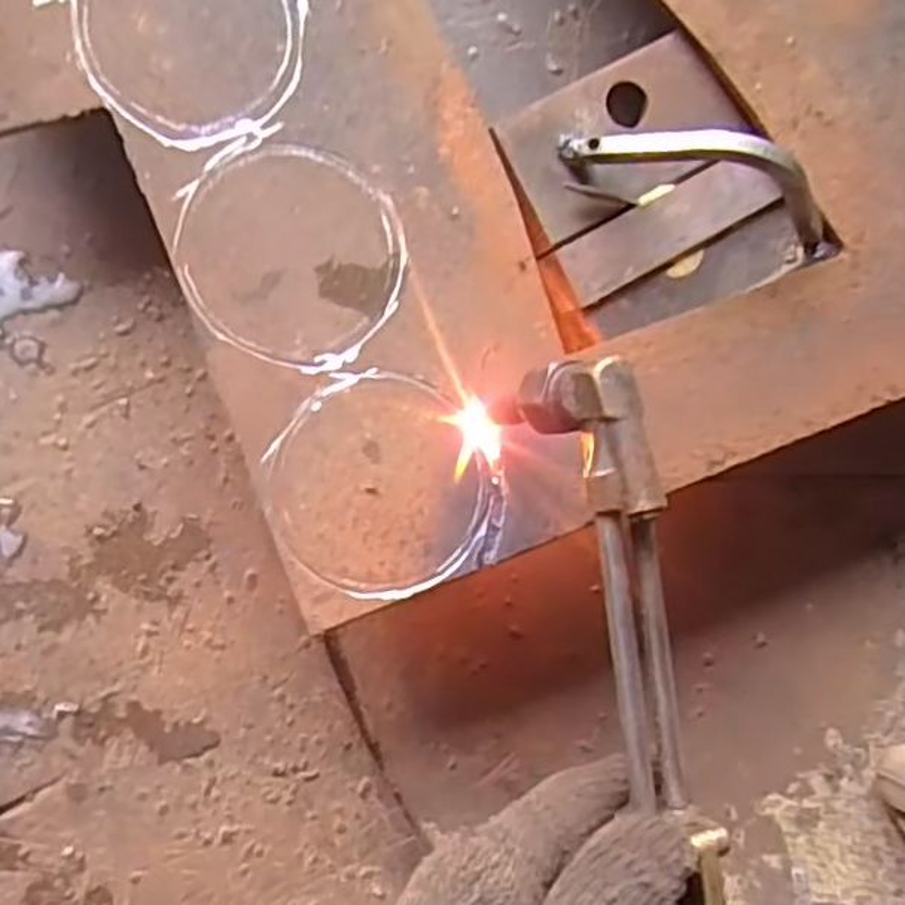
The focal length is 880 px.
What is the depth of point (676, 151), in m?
0.381
